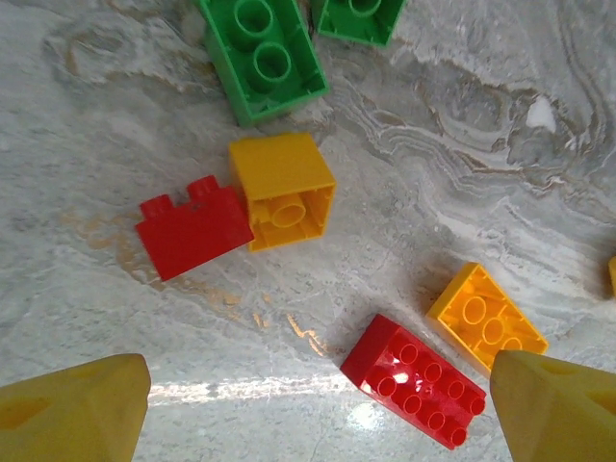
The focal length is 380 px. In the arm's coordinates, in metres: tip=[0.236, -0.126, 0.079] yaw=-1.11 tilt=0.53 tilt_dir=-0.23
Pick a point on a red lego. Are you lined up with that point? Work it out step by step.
Red lego: pixel (390, 365)
Where the gripper would land: (260, 308)
Offset right in the image ≈ 0.051 m
Offset up in the image ≈ -0.024 m
Image right, in the arm's axes = (cos(yaw), sin(yaw)) = (cos(-1.11), sin(-1.11)) = (0.445, -0.896)
Image up, in the arm's axes = (-sin(yaw), cos(yaw)) = (0.896, 0.445)
Move = offset right · image right + offset up · image up = 0.051 · (0.445, -0.896) + (-0.024) · (0.896, 0.445) = (0.001, -0.056) m
New position = tip + move = (0.236, -0.126) + (0.001, -0.056) = (0.237, -0.182) m
Distance to move = √(0.001² + (-0.056)²) = 0.056 m
Lined up (within 0.02 m)? 0.056 ≥ 0.02, so no
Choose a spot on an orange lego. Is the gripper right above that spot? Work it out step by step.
Orange lego: pixel (474, 315)
Where the gripper would land: (260, 308)
Offset right in the image ≈ 0.094 m
Offset up in the image ≈ -0.006 m
Image right, in the arm's axes = (cos(yaw), sin(yaw)) = (cos(-1.11), sin(-1.11)) = (0.445, -0.896)
Image up, in the arm's axes = (-sin(yaw), cos(yaw)) = (0.896, 0.445)
Move = offset right · image right + offset up · image up = 0.094 · (0.445, -0.896) + (-0.006) · (0.896, 0.445) = (0.036, -0.087) m
New position = tip + move = (0.236, -0.126) + (0.036, -0.087) = (0.272, -0.213) m
Distance to move = √(0.036² + (-0.087)²) = 0.094 m
Lined up (within 0.02 m)? 0.094 ≥ 0.02, so no
